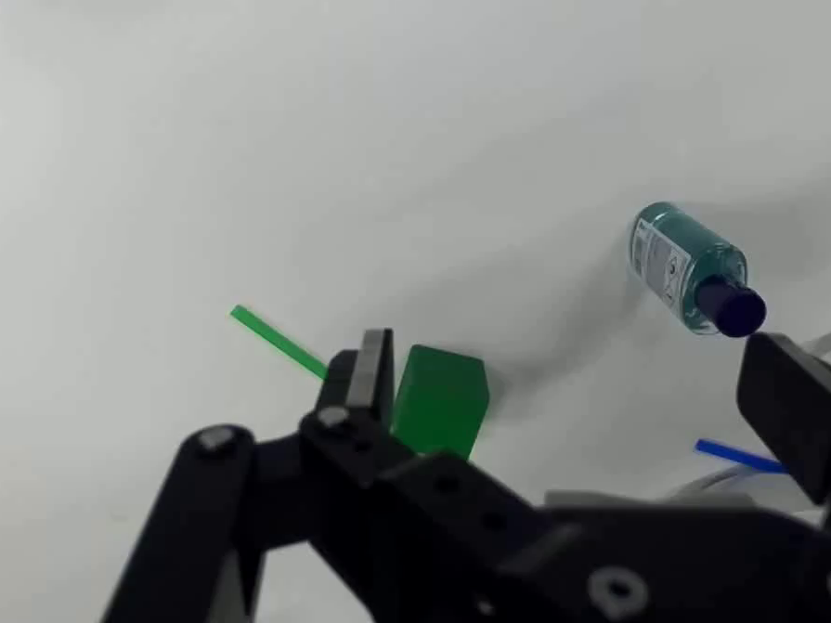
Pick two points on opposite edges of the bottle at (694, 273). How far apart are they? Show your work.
Actual size ~ 4.6 cm
Edges: (664, 304), (727, 241)
Size in pixels = sqrt((727 - 664)**2 + (304 - 241)**2) = 89 px
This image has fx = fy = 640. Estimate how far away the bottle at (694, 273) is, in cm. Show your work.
Distance = focal length * actual size / size in pixels = 640 * 4.6 / 89 = 33.1 cm
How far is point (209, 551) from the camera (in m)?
0.08
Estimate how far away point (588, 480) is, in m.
0.47
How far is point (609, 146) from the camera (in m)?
0.37
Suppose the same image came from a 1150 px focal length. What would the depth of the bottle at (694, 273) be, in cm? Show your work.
Distance = focal length * actual size / size in pixels = 1150 * 4.6 / 89 = 59.4 cm
